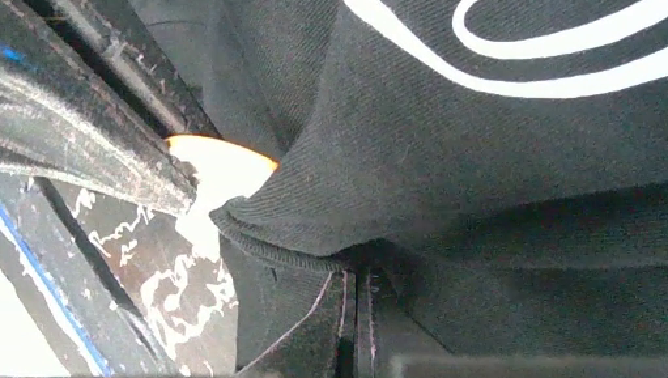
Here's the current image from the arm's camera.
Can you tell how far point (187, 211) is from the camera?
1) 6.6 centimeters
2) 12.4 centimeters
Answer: 2
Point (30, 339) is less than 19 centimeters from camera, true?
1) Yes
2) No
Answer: 2
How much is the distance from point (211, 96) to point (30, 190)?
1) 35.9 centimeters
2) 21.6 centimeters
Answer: 2
